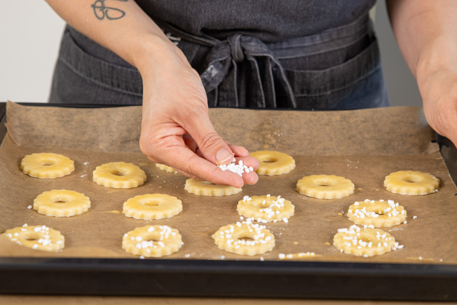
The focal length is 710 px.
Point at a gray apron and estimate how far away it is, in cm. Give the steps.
Location: (240, 70)
Opposite edges: (54, 73), (380, 68)
Span in the image = sqrt((380 - 54)^2 + (73 - 68)^2) = 326 px
Physical span ≈ 40.1 cm
Distance = focal length * physical span / span in the image = 710 * 40.1 / 326 = 87.3 cm
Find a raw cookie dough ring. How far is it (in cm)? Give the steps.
Location: (363, 241)
Opposite edges: (333, 239), (397, 243)
Span in the image = sqrt((397 - 333)^2 + (243 - 239)^2) = 64 px
Physical span ≈ 5.6 cm
Distance = focal length * physical span / span in the image = 710 * 5.6 / 64 = 62.1 cm
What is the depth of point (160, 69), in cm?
72.1
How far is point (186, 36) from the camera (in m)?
0.840
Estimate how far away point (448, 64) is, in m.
0.760
